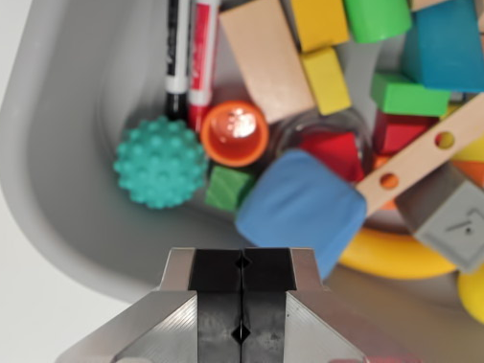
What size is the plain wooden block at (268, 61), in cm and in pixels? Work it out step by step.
Physical span ≈ 9.0 cm
Edge pixels: (247, 3), (288, 116)
Span in the image = √((288 - 247)² + (116 - 3)²) = 120 px
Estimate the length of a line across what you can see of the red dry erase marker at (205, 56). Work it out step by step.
Physical span ≈ 1.7 cm
Edge pixels: (191, 55), (214, 57)
Span in the image = √((214 - 191)² + (57 - 55)²) = 23 px
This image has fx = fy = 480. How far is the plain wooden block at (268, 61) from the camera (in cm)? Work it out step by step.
Depth = focal length · physical span / span in the image = 480 · 9.0 / 120 = 36.0 cm
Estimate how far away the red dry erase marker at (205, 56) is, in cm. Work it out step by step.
Depth = focal length · physical span / span in the image = 480 · 1.7 / 23 = 35.5 cm
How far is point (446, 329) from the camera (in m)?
0.408
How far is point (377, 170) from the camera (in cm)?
37.2
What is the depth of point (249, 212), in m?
0.351
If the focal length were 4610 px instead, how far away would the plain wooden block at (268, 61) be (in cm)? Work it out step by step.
Depth = focal length · physical span / span in the image = 4610 · 9.0 / 120 = 345.8 cm
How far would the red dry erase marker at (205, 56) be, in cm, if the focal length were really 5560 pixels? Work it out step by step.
Depth = focal length · physical span / span in the image = 5560 · 1.7 / 23 = 411.0 cm
